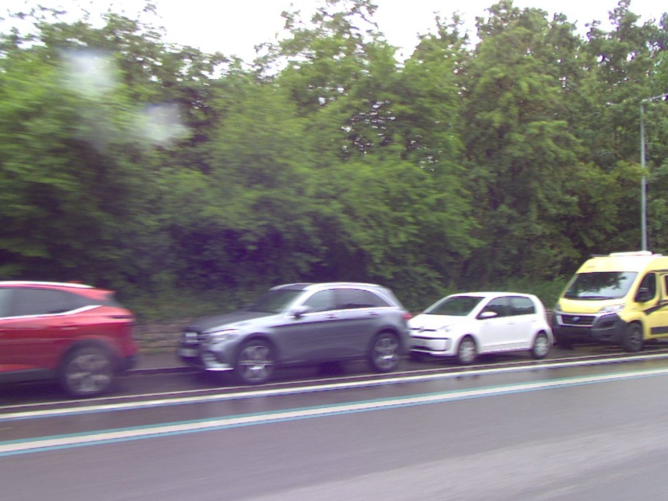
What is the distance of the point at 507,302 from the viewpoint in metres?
13.5

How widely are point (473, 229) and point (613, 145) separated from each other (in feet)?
25.8

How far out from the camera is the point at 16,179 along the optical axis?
9740mm

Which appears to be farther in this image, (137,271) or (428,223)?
(428,223)

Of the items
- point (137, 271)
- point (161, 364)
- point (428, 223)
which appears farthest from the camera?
point (428, 223)

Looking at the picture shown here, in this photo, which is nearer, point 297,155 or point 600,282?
point 297,155

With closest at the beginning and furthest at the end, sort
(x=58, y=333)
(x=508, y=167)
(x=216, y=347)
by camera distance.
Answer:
(x=58, y=333)
(x=216, y=347)
(x=508, y=167)

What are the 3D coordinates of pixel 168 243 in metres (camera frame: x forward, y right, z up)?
(15.34, -4.56, 0.21)

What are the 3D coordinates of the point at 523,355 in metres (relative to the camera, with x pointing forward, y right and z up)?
(13.26, 4.15, -2.24)

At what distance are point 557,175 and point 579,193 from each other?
1069mm

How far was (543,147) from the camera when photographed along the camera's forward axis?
728 inches

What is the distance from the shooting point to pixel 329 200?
14.0 metres

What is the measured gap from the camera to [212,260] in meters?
16.0

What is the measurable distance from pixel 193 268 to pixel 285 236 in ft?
8.86

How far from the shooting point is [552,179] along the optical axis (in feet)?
75.4

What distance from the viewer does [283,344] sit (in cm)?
953

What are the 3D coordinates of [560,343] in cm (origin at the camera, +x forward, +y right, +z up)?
(1585, 588, -236)

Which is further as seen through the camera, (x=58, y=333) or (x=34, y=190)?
(x=34, y=190)

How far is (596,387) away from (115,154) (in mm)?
8715

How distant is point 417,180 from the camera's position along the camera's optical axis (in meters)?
16.5

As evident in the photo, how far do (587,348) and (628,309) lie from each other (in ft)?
6.49

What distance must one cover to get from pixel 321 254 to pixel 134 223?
19.6 ft

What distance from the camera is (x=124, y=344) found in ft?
26.7
